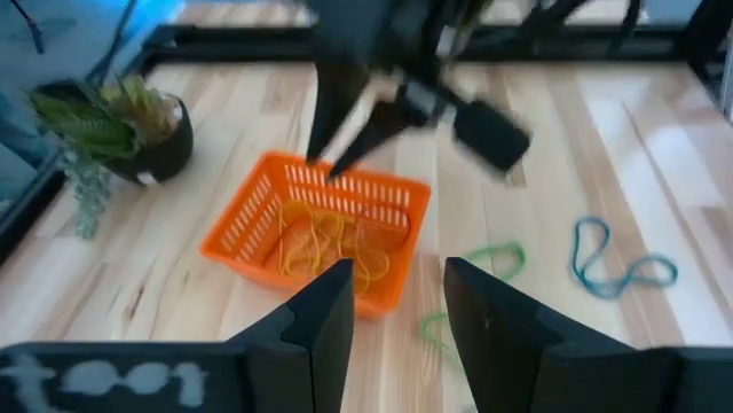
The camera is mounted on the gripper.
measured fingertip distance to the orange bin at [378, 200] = 22 centimetres
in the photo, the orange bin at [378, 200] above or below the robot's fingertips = above
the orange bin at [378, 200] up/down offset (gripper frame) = 5 centimetres down
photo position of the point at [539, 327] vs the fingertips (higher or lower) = lower
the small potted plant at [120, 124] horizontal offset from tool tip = 23 centimetres left
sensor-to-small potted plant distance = 32 centimetres
